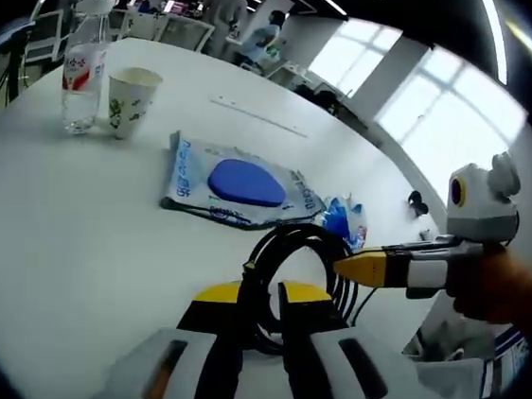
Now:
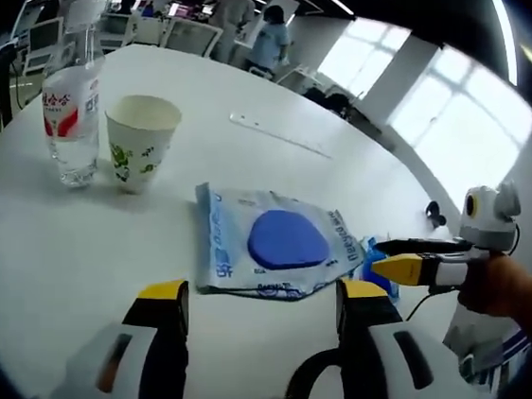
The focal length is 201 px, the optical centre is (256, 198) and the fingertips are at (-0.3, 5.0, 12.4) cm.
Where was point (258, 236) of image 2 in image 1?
[218, 174]
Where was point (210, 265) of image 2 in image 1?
[171, 184]
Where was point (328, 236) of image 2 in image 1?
[287, 188]
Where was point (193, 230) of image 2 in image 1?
[164, 166]
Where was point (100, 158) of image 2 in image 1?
[98, 117]
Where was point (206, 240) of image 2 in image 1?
[171, 168]
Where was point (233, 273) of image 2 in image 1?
[190, 195]
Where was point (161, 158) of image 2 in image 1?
[145, 110]
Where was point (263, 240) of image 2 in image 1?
[222, 178]
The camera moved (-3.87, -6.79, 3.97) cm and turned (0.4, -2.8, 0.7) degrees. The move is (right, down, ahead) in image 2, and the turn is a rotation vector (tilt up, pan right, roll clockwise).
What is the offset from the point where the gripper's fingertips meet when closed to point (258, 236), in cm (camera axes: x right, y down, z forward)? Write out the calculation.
In image 1: (218, 174)
Lens distortion: small
Without the rotation = (218, 174) rotated by (-0.4, 2.8, -0.7) degrees = (228, 176)
Disparity in y = 176 - 236 = -60 px
Pixels from centre = 176 - 198 = -22 px
Depth = (focal length * move down - pixels from centre * move ahead) / disparity = (201 * (-6.79) - (-22) * 3.97) / (-60) = (-1364.79 - (-87.34)) / (-60) = -1277.45 / (-60) = 21.3 cm
Right of the camera = (x - centre x) * depth / focal length = (258 - 256) * 21.3 / 201 = 0.2 cm
Down from the camera = (y - centre y) * depth / focal length = (236 - 198) * 21.3 / 201 = 4.0 cm
Offset = (right, down, depth) - fingertips = (0.2, 4.0, 21.3) - (-0.3, 5.0, 12.4) = (0.5, -1.0, 8.9) cm
If I closed now, would that point be between the fingertips? no
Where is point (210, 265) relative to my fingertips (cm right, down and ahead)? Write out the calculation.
In image 1: (171, 184)
Lens distortion: small
Without the rotation = (171, 184) rotated by (-0.4, 2.8, -0.7) degrees = (182, 187)
Disparity in y = 187 - 265 = -78 px
Pixels from centre = 187 - 198 = -11 px
Depth = (focal length * move down - pixels from centre * move ahead) / disparity = (201 * (-6.79) - (-11) * 3.97) / (-78) = (-1364.79 - (-43.67)) / (-78) = -1321.12 / (-78) = 16.9 cm
Right of the camera ~ -4.1 cm
Down from the camera ~ 5.9 cm
Offset = (right, down, depth) - fingertips = (-4.1, 5.9, 16.9) - (-0.3, 5.0, 12.4) = (-3.8, 0.9, 4.5) cm
If I closed now, would that point be between the fingertips? no
